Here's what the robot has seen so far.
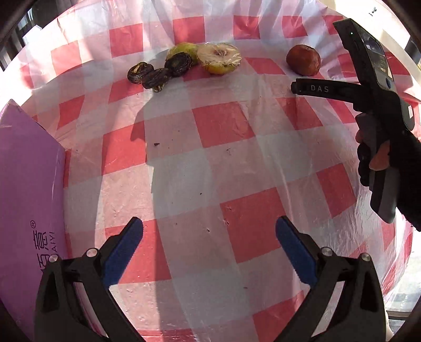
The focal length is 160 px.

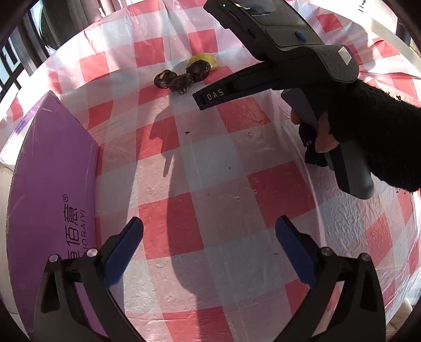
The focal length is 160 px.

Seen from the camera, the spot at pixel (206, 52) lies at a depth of 10.3 in.
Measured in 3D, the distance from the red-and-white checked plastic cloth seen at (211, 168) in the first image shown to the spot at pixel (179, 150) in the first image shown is 1.4 in.
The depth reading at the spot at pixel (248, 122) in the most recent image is 7.3 in.
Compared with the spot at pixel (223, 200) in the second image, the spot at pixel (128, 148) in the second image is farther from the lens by 1.7 in.
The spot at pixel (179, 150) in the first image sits 6.2 in from the camera.
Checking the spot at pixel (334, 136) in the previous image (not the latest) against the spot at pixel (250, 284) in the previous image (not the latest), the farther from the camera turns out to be the spot at pixel (334, 136) in the previous image (not the latest).
